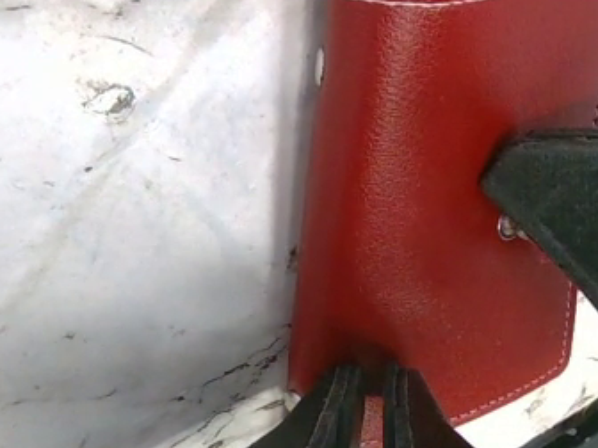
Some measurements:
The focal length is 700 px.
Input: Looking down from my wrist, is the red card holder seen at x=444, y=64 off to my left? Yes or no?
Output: no
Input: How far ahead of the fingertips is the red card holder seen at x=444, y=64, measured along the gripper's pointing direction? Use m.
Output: 0.024
